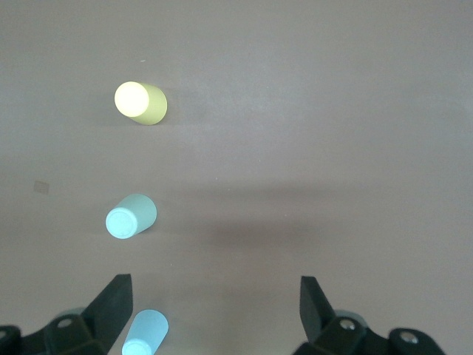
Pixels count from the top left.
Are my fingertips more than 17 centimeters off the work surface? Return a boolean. true
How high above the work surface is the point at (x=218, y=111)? Its height is 0.0 centimeters.
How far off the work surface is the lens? It's 55.7 centimeters up.
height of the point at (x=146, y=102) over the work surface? Its height is 8.5 centimeters.
